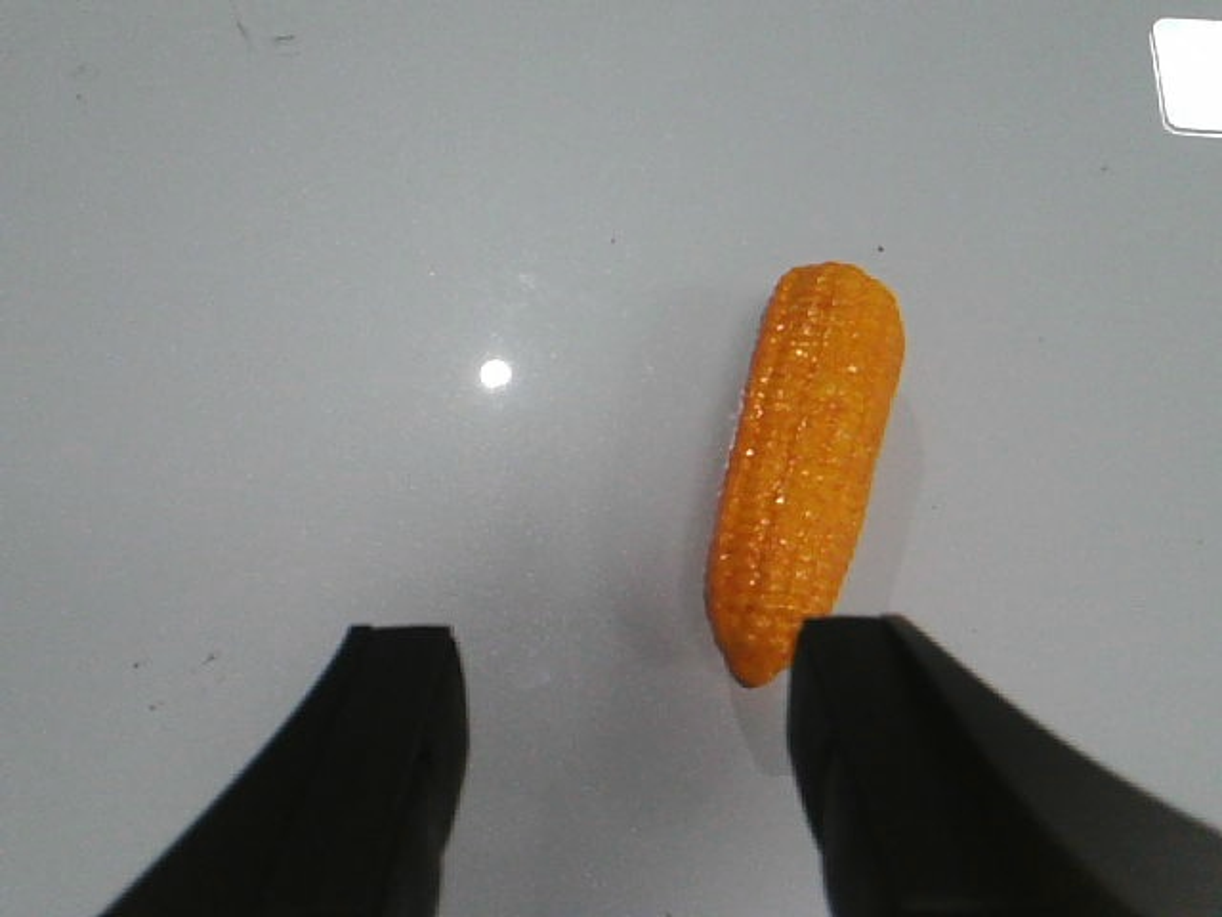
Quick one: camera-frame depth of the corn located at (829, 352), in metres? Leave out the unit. 0.279
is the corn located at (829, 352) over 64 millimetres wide No.
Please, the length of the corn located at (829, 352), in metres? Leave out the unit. 0.132
